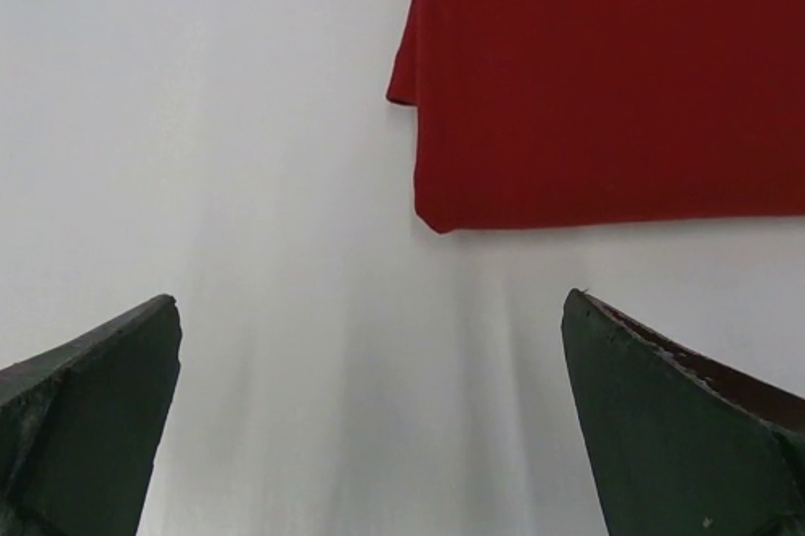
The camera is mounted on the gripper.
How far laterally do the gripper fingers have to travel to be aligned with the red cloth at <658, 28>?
Right 0.099 meters
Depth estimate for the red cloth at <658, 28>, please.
0.223 meters
